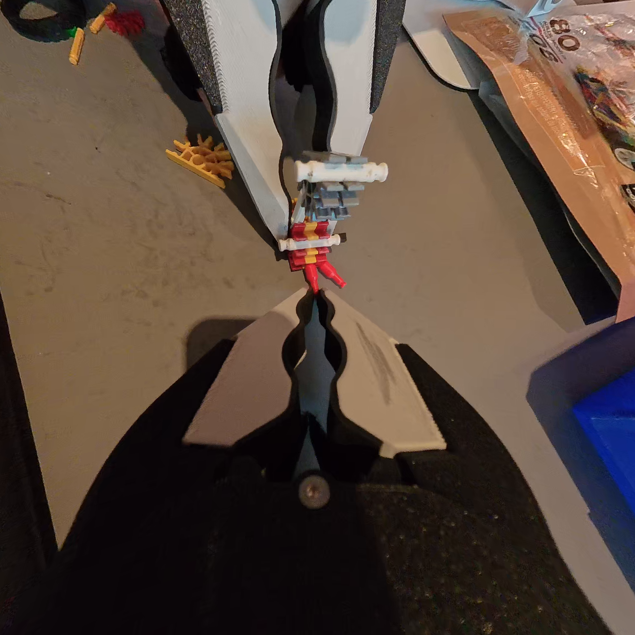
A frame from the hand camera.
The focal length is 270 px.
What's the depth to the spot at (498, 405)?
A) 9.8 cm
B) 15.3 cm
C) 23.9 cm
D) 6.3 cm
B) 15.3 cm
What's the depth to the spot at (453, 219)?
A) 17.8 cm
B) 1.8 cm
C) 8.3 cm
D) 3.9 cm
A) 17.8 cm
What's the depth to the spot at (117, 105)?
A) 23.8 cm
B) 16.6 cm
B) 16.6 cm
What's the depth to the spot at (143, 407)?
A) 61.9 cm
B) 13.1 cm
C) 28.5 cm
B) 13.1 cm
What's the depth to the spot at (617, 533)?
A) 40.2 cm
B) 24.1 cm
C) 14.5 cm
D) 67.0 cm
C) 14.5 cm
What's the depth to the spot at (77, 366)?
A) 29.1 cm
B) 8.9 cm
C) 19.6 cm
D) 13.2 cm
D) 13.2 cm
